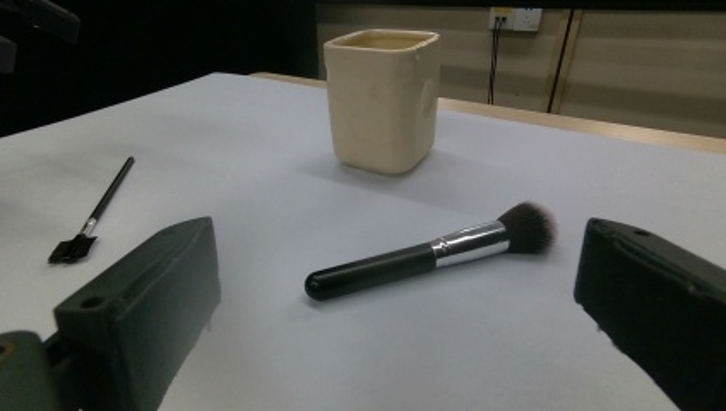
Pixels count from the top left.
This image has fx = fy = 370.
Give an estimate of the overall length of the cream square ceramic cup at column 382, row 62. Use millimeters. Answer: 135 millimeters.
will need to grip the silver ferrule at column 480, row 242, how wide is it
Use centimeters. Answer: 2.0 centimeters.
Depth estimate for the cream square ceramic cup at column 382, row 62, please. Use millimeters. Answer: 275 millimeters.
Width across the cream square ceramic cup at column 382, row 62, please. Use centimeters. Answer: 9.2 centimeters.
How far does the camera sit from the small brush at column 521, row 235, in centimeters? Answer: 23.5 centimeters.
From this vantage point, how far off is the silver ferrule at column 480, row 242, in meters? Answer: 0.233 meters.
